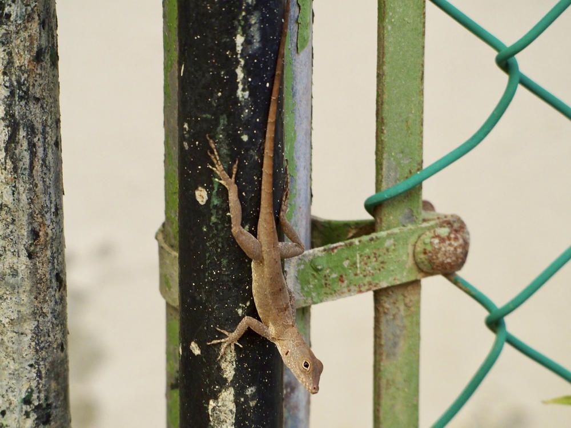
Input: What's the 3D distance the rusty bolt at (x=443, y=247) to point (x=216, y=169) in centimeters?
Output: about 11.3 cm
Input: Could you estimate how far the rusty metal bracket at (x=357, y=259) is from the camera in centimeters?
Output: about 40.7 cm
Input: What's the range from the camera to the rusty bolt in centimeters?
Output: about 41.2 cm
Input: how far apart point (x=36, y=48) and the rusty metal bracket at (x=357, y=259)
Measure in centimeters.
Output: about 13.5 cm
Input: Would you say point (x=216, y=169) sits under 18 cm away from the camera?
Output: no
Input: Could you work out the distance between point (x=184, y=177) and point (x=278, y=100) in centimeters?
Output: about 3.7 cm
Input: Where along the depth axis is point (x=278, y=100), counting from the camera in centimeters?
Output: about 33.9 cm
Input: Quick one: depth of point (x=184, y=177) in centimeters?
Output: about 34.4 cm
